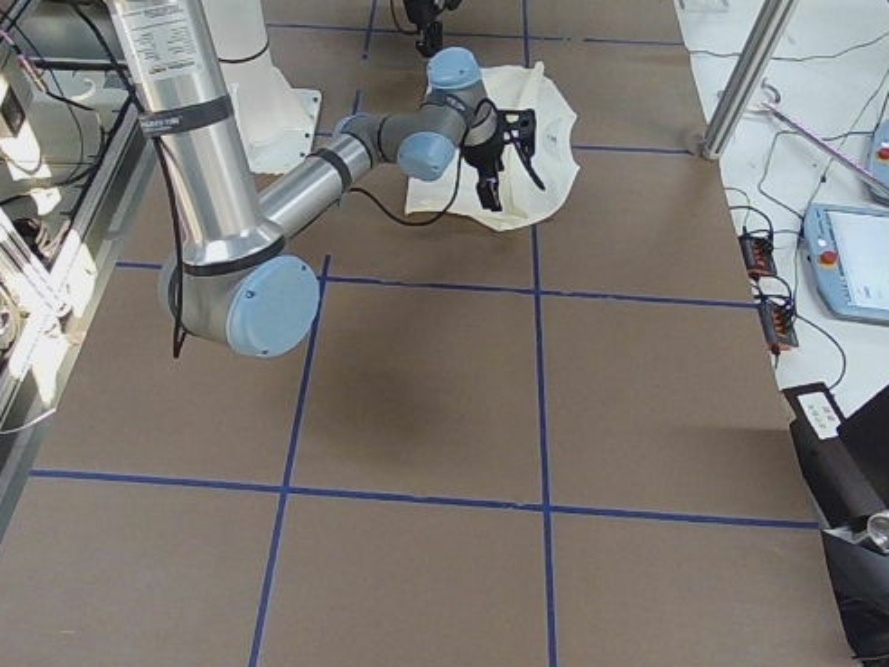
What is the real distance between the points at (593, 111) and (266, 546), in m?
1.151
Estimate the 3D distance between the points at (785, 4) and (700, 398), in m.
0.685
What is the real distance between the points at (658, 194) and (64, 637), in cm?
128.5
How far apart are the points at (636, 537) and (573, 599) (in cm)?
13.5
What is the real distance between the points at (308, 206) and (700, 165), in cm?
90.7
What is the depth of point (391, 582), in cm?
94.5
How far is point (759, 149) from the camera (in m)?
1.615
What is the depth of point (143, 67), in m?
0.628
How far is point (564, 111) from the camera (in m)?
1.519
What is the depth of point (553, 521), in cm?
99.3
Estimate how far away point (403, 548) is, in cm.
97.2
